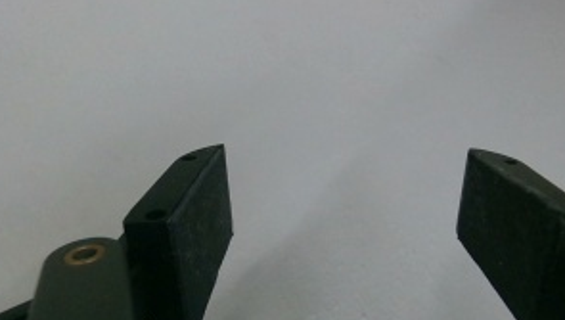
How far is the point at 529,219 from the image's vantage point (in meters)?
0.078

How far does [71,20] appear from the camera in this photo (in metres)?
0.204

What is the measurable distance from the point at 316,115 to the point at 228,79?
4.2 cm

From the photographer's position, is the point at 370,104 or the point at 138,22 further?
the point at 138,22

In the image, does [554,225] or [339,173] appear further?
[339,173]

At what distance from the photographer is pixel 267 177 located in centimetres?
15.9

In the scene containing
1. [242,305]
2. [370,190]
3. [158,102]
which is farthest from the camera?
[158,102]

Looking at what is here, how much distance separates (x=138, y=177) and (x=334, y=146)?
75mm

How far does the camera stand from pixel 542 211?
0.075 metres

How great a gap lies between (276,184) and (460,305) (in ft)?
0.253

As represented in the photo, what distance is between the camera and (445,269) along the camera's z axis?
0.138 meters

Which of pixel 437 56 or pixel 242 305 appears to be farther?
pixel 437 56

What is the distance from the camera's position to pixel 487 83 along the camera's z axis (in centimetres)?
19.0

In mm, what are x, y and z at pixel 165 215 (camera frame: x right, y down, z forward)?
(-20, 10, 74)

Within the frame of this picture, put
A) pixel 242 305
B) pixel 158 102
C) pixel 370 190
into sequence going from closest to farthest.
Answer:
pixel 242 305, pixel 370 190, pixel 158 102

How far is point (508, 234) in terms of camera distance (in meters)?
0.085

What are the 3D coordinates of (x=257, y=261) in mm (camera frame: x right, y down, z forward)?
(-8, 34, 140)

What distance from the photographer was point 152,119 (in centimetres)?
17.3

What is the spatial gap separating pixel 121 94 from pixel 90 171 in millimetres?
37

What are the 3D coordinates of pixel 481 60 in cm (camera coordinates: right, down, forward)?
(9.8, -4.9, 19.9)

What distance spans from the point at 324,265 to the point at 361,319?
2.1 cm

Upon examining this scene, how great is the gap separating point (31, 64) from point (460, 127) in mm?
185

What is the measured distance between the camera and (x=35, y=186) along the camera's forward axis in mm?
155
